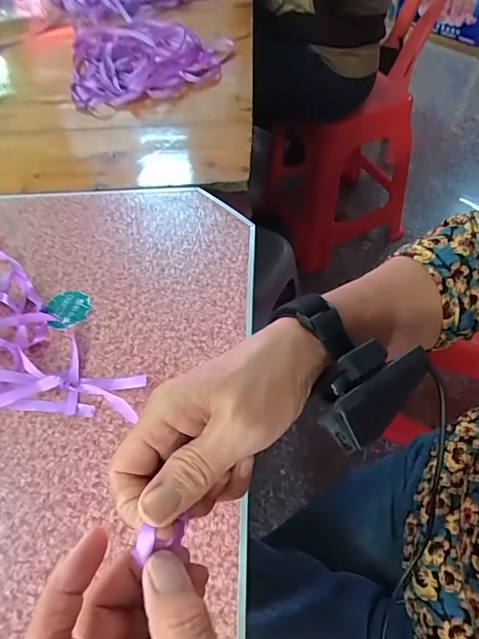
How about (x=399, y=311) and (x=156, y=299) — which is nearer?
(x=399, y=311)

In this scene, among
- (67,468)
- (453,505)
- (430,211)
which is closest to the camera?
(67,468)

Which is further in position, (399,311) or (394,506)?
(394,506)

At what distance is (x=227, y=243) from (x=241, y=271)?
4.3cm

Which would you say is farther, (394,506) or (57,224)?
(57,224)

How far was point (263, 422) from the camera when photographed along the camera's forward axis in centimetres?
20.3

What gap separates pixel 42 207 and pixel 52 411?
0.28 meters

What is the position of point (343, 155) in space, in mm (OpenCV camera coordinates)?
(304, -478, 1215)

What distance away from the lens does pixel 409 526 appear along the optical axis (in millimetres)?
382

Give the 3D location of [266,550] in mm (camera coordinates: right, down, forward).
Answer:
(28, 245, 441)

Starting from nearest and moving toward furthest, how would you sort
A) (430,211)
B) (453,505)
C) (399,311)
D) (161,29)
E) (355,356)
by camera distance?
1. (355,356)
2. (399,311)
3. (453,505)
4. (161,29)
5. (430,211)

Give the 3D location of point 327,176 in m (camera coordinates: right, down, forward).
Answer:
(0.274, -0.446, 1.299)

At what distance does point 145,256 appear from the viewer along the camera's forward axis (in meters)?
0.45

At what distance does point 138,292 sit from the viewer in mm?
417

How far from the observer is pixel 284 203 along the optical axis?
4.967 feet

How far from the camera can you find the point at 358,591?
400 millimetres

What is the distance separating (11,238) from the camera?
0.47 m

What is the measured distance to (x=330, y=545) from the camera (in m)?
0.50

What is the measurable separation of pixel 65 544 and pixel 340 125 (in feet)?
3.64

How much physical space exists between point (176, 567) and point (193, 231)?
0.34 m

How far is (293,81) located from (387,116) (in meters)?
0.27

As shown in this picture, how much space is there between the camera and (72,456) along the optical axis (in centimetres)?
32.4

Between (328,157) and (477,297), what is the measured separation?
1.02m
